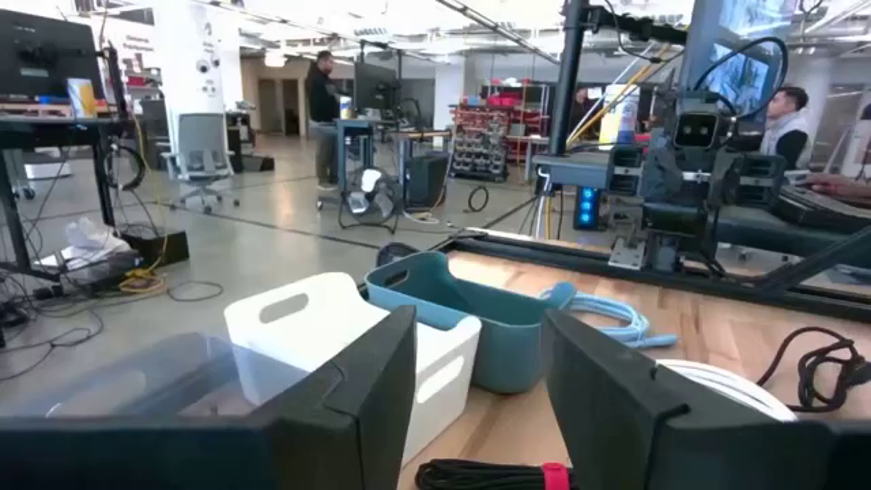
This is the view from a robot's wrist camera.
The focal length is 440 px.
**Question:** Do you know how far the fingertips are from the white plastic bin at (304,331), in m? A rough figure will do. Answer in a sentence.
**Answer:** Measured from the fingertips, the white plastic bin at (304,331) is 0.37 meters away.

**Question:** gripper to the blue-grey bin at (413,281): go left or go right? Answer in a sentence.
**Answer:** To grasp the blue-grey bin at (413,281), the jaws have to slide left.

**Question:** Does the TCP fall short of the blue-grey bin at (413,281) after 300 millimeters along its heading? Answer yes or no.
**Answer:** yes

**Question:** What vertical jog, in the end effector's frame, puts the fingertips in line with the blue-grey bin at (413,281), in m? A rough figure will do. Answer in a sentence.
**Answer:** In the gripper's frame, the vertical correction needed to align with the blue-grey bin at (413,281) is 0.16 meters down.

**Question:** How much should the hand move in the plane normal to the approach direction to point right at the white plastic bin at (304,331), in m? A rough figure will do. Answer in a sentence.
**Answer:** In the gripper's own frame, pointing the fingers straight at the white plastic bin at (304,331) calls for a shift of 0.15 meters left and 0.17 meters down.

